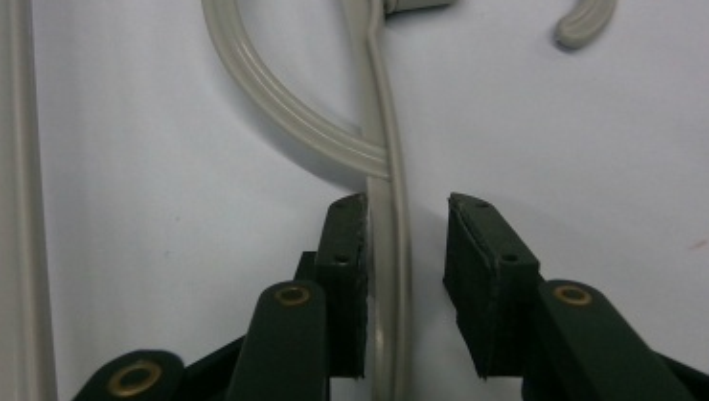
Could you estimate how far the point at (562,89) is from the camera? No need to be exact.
124 mm
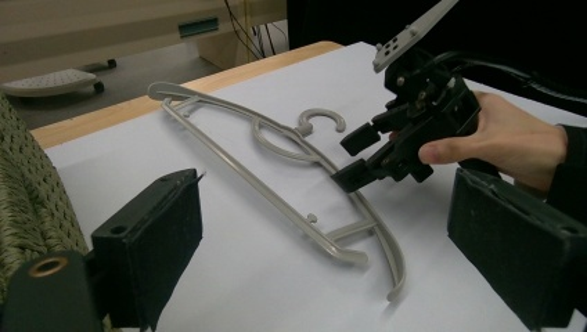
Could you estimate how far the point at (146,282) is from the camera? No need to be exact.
66 mm
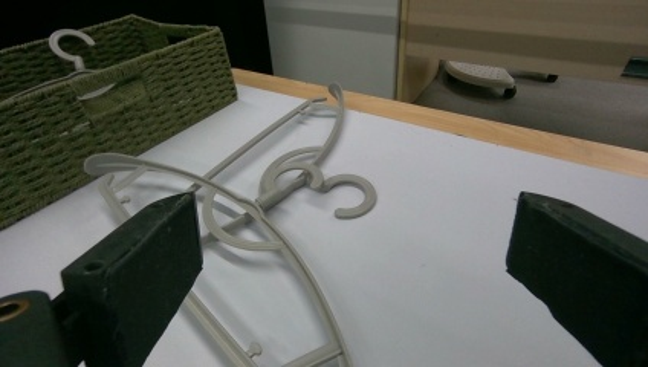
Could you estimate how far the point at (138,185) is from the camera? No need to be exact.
414 mm
